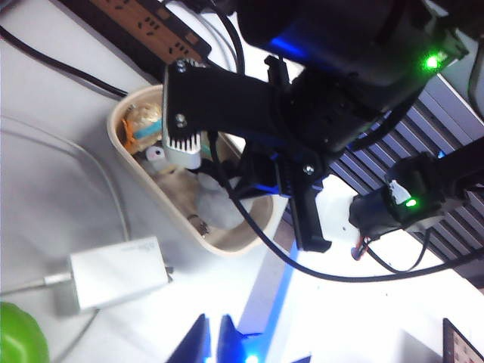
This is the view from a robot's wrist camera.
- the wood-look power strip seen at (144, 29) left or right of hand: Left
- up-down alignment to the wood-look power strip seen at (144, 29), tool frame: 4.1 centimetres up
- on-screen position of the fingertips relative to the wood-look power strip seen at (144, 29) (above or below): Below
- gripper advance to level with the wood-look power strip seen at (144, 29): 35.7 centimetres
